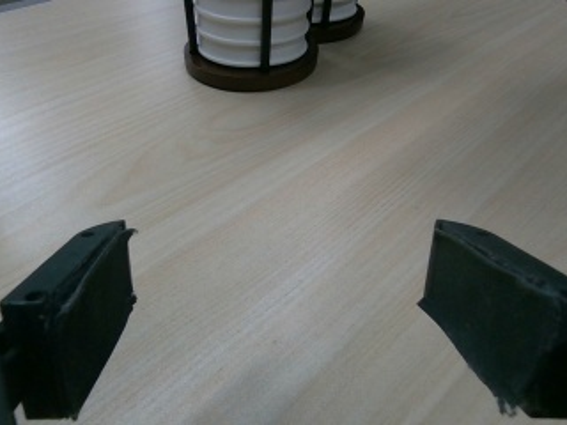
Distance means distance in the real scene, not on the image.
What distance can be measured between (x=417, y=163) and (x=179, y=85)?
0.17m

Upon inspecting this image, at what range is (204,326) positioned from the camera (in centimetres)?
14.2

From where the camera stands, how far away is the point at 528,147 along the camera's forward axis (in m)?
0.23

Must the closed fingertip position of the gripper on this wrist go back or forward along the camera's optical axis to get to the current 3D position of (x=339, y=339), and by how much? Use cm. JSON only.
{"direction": "forward", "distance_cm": 2.8}

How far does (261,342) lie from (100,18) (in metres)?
0.38

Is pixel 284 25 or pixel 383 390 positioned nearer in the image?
pixel 383 390

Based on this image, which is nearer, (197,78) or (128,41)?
(197,78)

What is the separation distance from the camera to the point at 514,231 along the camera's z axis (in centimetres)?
18.5

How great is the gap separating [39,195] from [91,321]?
150 millimetres

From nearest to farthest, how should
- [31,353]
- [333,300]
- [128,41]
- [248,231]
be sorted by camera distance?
1. [31,353]
2. [333,300]
3. [248,231]
4. [128,41]

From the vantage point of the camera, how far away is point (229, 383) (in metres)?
0.13

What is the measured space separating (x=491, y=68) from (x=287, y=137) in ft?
0.61

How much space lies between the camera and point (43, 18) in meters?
0.37

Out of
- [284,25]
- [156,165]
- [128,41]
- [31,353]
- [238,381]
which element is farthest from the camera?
[128,41]

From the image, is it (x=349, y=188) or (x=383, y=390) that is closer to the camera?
(x=383, y=390)

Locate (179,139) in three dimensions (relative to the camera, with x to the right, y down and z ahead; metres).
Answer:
(-0.063, -0.045, 0.228)

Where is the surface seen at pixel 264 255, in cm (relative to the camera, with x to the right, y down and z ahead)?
(-0.9, 1.9, 16.8)

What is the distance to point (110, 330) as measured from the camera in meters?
0.08

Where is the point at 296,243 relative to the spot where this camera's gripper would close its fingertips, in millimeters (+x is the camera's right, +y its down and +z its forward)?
(6, 6, 60)

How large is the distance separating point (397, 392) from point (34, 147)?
22.8 cm

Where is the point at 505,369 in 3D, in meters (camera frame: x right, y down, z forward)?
(0.042, 0.030, 0.077)

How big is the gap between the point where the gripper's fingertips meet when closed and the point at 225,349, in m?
0.05

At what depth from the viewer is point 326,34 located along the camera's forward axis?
32.9 cm

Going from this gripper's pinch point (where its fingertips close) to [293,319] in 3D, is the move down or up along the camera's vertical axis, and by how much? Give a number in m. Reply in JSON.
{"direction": "down", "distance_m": 0.033}

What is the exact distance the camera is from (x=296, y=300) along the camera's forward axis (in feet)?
0.50

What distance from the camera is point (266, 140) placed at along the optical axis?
0.756ft

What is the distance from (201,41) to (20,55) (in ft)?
0.58
